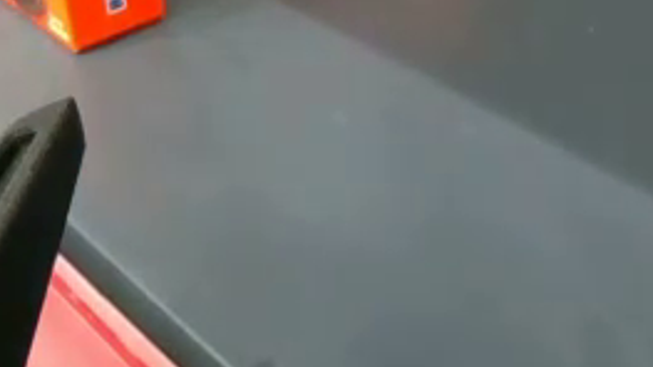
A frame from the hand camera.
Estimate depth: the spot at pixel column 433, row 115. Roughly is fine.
26 centimetres

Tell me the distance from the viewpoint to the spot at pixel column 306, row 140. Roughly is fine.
25 centimetres

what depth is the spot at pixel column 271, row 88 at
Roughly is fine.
27 centimetres

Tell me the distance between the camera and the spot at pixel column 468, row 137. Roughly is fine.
25 centimetres

